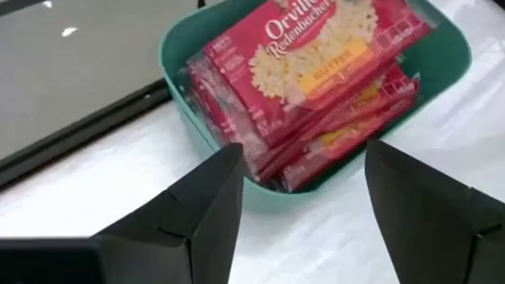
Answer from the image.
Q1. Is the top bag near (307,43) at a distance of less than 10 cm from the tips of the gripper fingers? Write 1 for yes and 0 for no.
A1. 0

